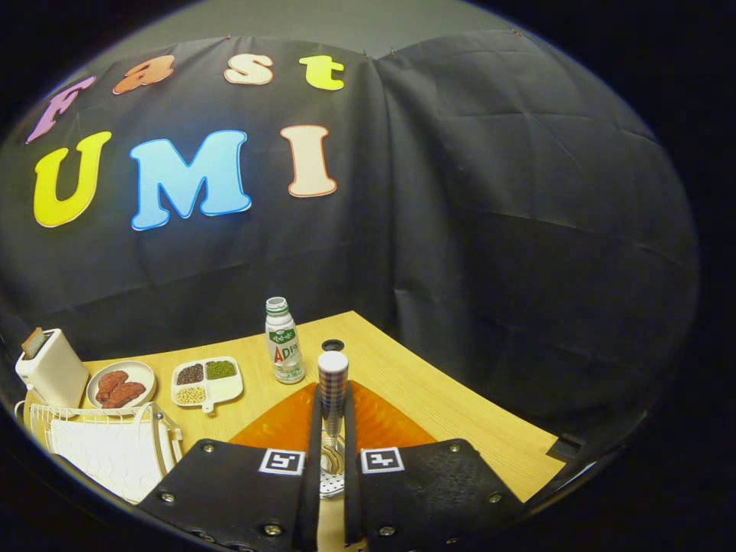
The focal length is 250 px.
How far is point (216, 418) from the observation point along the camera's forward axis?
0.308 meters

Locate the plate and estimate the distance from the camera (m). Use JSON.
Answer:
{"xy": [134, 374], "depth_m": 0.334}

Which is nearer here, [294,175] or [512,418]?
[512,418]

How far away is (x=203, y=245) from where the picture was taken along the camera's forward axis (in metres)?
0.587

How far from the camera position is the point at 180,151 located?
1.554ft

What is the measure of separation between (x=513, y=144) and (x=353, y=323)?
79.4 centimetres

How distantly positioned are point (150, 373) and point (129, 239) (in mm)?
412

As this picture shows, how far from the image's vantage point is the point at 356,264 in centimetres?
91.2

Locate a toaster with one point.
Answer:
[50,367]

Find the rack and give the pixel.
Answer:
(100, 445)

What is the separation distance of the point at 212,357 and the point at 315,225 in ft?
1.807

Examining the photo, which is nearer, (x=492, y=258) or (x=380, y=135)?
(x=492, y=258)

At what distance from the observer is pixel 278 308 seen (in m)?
0.383

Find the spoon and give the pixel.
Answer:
[333, 399]

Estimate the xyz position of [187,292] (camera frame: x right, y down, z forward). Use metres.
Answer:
(-0.505, 0.049, 0.575)

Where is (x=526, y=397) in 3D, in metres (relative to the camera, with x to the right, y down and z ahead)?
(0.544, 0.443, 0.612)

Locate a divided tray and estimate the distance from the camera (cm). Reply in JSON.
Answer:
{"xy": [208, 382], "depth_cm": 38.0}

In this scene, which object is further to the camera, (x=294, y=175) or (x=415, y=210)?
(x=415, y=210)

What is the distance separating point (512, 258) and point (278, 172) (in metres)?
0.755

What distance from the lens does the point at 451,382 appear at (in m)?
0.433

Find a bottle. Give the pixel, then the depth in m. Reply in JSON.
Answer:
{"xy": [283, 342], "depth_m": 0.390}

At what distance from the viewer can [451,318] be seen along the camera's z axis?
32.31 inches

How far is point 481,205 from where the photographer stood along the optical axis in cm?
68.4
